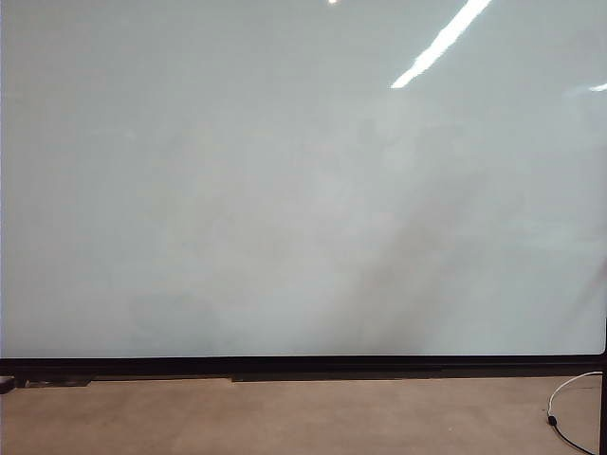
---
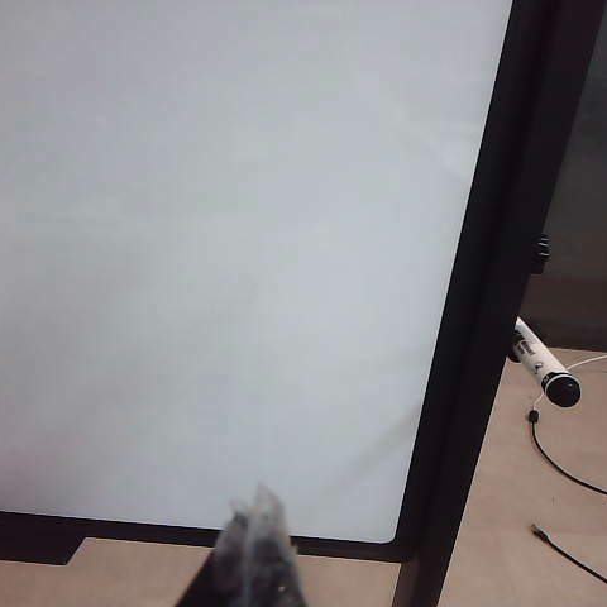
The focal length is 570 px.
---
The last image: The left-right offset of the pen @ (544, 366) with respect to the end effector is 12.4cm to the right.
